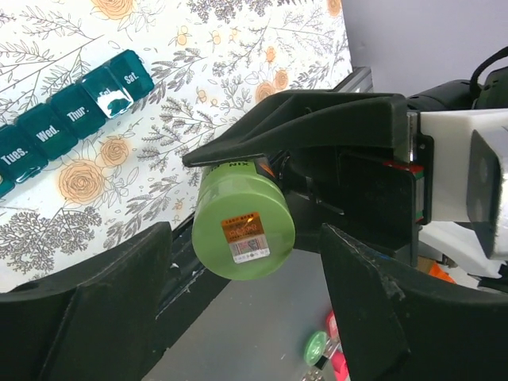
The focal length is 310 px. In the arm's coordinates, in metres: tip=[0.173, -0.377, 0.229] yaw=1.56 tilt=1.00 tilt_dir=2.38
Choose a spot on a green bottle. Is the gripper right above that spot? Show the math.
Green bottle: pixel (244, 226)
Going straight down, the gripper lands at: (244, 230)
Gap right in the image ≈ -0.002 m
Gap up in the image ≈ 0.004 m
Image right, in the arm's axes = (cos(yaw), sin(yaw)) = (cos(1.56), sin(1.56)) = (0.011, 1.000)
Image up, in the arm's axes = (-sin(yaw), cos(yaw)) = (-1.000, 0.011)
Move = gap right · image right + gap up · image up = -0.002 · (0.011, 1.000) + 0.004 · (-1.000, 0.011) = (-0.004, -0.002) m
Goal = tip + move = (0.173, -0.377) + (-0.004, -0.002) = (0.169, -0.379) m
Length of the move = √((-0.004)² + (-0.002)²) = 0.004 m
Lined up (within 0.02 m)? 0.004 < 0.02, so yes
